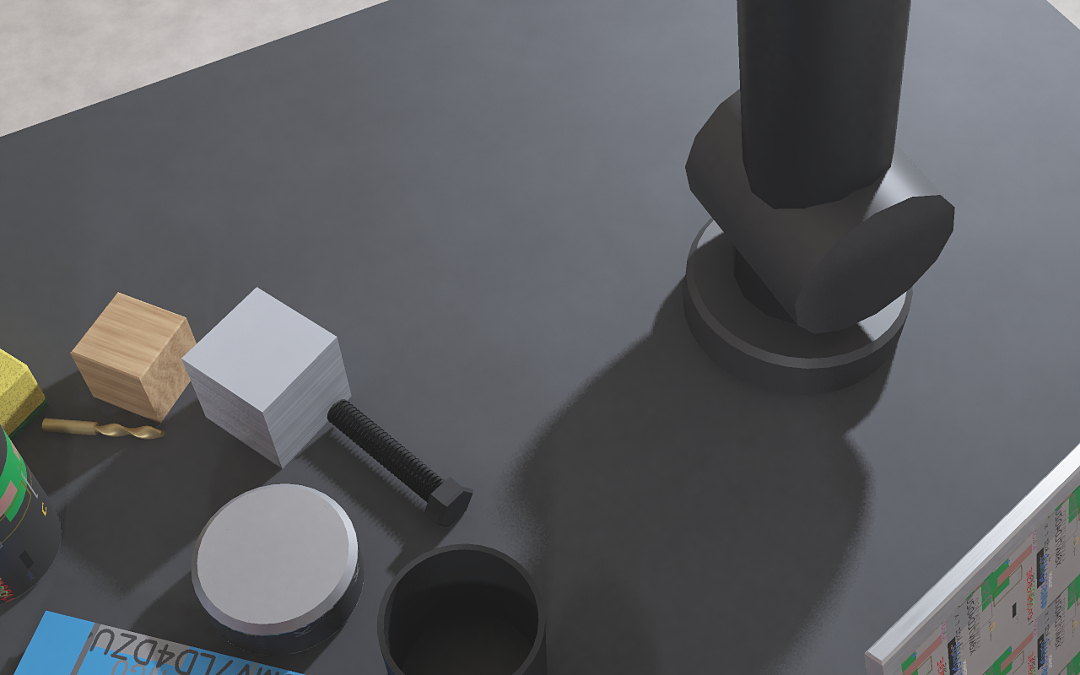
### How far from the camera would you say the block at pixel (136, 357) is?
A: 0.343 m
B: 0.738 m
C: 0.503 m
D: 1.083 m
B

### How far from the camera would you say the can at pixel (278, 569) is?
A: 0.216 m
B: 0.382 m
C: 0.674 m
C

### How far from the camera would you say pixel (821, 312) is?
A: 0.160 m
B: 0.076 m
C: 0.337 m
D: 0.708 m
D

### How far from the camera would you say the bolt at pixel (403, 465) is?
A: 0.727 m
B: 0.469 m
A

